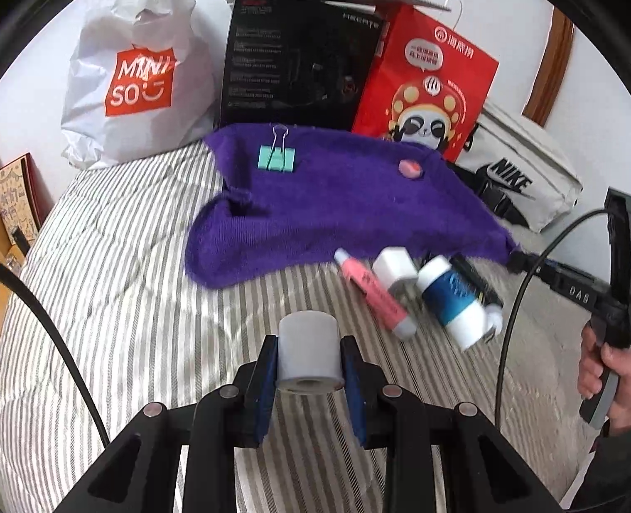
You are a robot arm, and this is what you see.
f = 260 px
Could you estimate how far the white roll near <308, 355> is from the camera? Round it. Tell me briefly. 9 centimeters or so.
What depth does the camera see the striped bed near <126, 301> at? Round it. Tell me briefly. About 15 centimeters from the camera.
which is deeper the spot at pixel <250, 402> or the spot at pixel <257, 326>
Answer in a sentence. I'd go with the spot at pixel <257, 326>.
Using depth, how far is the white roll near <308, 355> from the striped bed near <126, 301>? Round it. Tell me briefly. Approximately 14 centimeters.
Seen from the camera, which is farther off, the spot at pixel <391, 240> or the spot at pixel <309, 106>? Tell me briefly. The spot at pixel <309, 106>.
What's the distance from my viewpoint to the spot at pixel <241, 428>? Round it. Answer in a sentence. It's about 6 centimeters away.
